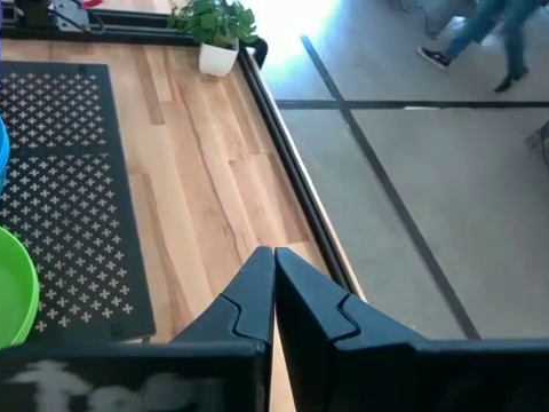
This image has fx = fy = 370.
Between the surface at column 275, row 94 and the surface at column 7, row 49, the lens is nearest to the surface at column 7, row 49.
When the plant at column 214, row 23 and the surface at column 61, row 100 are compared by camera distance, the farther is the plant at column 214, row 23.
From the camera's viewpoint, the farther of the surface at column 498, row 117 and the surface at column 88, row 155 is the surface at column 498, row 117.
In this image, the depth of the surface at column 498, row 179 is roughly 239 cm.
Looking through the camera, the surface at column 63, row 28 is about 61 cm away.
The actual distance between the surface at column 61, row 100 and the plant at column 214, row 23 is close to 32 cm.
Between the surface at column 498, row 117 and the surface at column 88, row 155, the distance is 310 cm.
